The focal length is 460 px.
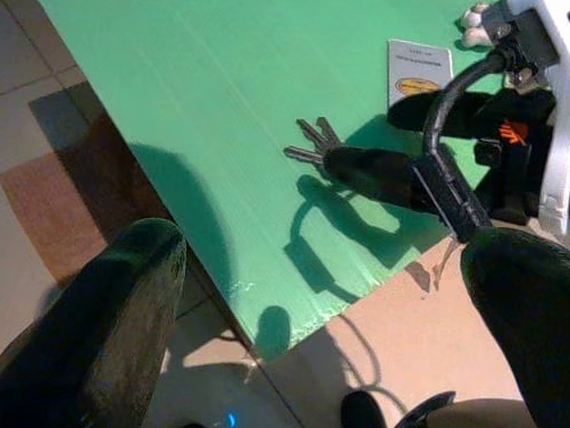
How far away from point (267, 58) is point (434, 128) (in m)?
0.18

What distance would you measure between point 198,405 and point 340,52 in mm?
575

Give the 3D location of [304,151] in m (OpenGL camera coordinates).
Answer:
(0.013, 0.039, -0.288)

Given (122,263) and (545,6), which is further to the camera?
(545,6)

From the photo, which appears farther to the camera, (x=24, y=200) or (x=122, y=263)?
(x=24, y=200)

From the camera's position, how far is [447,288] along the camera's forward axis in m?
0.83

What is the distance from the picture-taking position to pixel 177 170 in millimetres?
272

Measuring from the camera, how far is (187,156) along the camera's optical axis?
0.909 feet

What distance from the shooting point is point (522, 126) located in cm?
18.8

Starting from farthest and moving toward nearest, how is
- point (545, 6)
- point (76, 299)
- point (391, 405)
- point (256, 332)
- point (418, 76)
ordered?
point (391, 405) > point (418, 76) > point (256, 332) > point (545, 6) > point (76, 299)

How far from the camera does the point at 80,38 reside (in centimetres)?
29.9

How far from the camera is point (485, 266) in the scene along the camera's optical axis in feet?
0.30

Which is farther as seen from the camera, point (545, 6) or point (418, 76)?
point (418, 76)

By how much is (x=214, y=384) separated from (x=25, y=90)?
0.63 meters

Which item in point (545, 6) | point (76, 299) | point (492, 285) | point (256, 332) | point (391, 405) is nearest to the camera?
point (76, 299)

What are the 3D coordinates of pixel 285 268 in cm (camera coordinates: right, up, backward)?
(0.1, -3.1, -26.0)

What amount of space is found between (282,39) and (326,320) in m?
0.20

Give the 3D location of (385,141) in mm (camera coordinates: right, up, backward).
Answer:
(68, 49, -307)

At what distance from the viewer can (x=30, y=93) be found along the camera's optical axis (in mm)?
857

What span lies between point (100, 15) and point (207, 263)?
0.19 meters

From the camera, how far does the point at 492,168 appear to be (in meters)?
0.20

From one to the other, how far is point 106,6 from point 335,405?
643mm

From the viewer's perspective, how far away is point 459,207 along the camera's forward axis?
0.559ft
